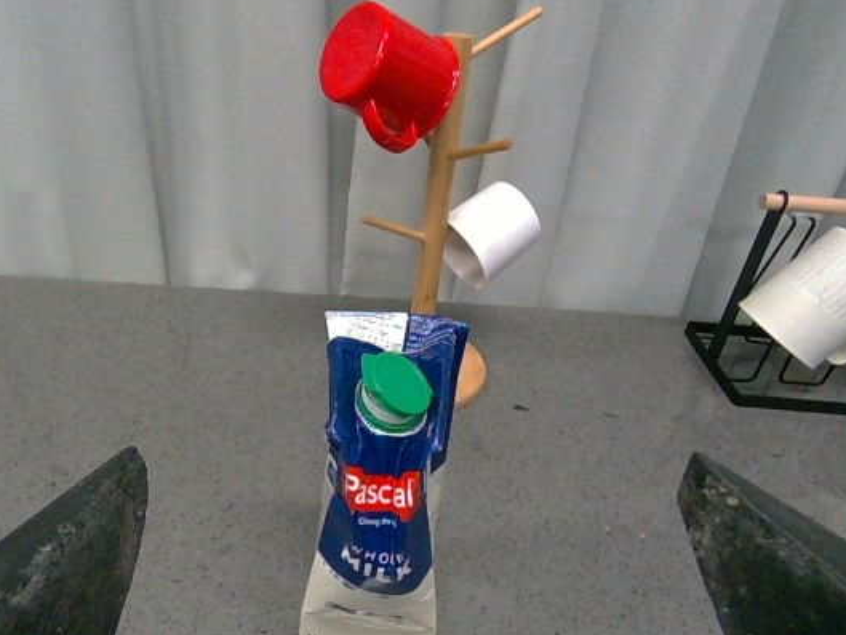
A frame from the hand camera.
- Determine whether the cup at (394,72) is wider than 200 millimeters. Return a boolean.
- false
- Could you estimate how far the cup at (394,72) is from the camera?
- about 404 millimeters
